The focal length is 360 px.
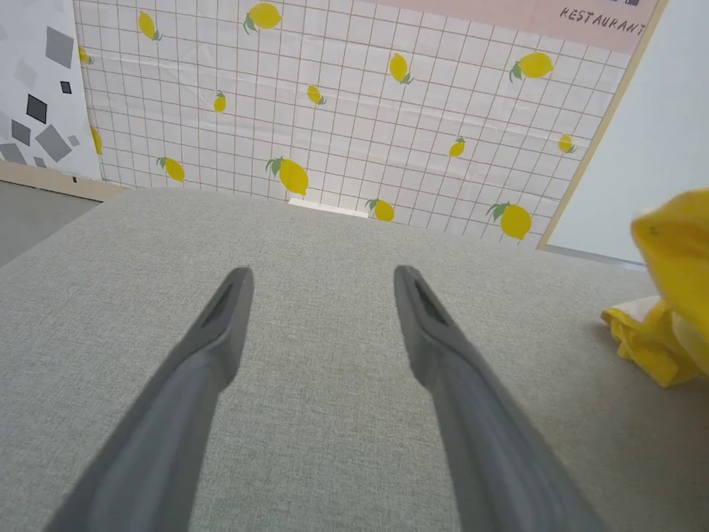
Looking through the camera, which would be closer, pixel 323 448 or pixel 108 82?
pixel 323 448

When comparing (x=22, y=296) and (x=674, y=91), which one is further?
(x=674, y=91)

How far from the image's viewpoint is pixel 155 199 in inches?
15.76

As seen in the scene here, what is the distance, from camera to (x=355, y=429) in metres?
0.210

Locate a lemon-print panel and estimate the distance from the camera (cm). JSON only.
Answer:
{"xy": [317, 96], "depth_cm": 81.7}

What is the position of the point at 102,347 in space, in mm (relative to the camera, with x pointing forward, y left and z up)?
(218, 166, -54)

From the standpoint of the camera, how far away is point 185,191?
17.18 inches

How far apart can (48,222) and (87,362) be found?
0.966 meters

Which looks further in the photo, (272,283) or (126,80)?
(126,80)

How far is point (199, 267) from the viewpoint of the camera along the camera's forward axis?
302mm

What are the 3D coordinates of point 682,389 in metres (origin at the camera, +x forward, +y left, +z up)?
(0.289, -0.241, -0.091)

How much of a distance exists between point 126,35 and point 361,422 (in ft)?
3.211

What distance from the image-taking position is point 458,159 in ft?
2.907

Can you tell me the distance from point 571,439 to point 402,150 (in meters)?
0.751

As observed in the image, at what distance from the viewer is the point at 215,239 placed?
13.47 inches

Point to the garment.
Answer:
[702, 251]

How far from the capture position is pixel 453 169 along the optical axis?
899 mm

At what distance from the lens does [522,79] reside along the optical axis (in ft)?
2.583

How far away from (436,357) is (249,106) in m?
0.894
